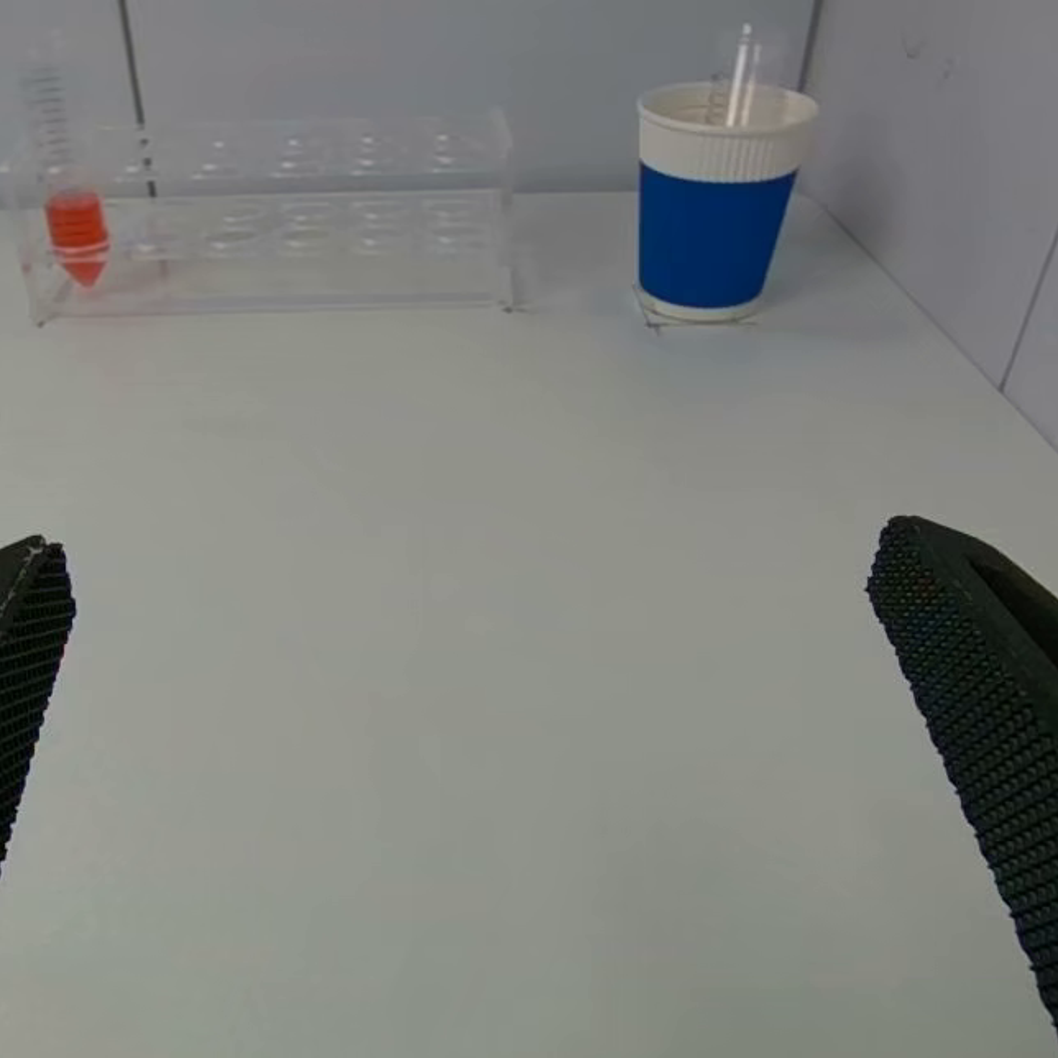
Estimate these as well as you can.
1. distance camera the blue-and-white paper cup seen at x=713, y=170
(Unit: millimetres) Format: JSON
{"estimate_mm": 452}
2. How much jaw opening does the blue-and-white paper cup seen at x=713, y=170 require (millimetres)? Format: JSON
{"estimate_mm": 63}
